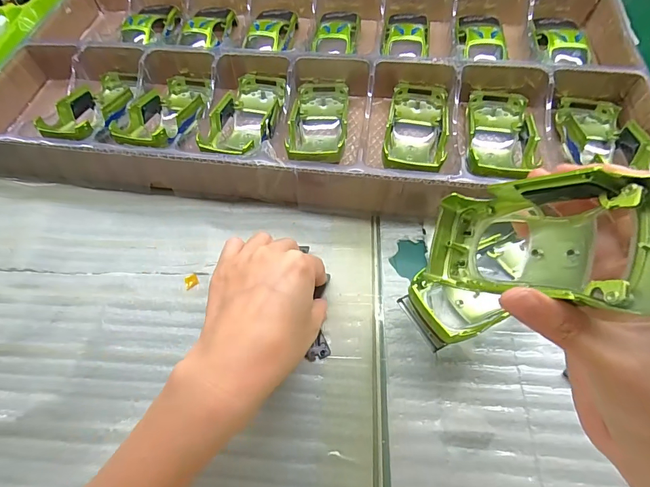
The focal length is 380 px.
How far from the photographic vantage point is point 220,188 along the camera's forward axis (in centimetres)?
34.6

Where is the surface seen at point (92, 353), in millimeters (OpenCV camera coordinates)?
(-179, 85, 284)

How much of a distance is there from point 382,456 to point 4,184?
432 millimetres

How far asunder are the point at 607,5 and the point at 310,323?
1.563 feet

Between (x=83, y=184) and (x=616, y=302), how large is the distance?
1.347 ft

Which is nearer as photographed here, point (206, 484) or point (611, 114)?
point (206, 484)

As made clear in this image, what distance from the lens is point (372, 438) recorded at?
0.839 feet

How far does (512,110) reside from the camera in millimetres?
391

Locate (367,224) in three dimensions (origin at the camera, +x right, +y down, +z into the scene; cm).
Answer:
(3.6, -1.7, 34.2)

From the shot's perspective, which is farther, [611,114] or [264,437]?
[611,114]

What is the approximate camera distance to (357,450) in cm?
25.1

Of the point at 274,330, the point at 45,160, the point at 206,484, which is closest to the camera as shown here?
the point at 274,330

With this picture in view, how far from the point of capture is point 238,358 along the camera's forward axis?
196 mm

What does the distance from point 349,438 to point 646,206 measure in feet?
0.672

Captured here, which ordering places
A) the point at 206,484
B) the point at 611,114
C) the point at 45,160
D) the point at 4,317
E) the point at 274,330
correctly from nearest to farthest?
the point at 274,330 → the point at 206,484 → the point at 4,317 → the point at 45,160 → the point at 611,114

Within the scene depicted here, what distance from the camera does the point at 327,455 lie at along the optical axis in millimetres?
249

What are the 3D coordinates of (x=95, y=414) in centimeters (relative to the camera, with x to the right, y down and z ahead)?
(-16.1, 12.0, 26.0)

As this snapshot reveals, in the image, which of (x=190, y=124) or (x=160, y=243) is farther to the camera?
(x=190, y=124)

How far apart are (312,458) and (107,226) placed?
26.6cm

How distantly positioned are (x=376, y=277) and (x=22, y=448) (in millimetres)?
282

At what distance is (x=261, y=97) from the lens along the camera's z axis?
0.415 meters

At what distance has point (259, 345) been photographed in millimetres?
202

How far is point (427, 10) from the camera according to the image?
1.576 feet
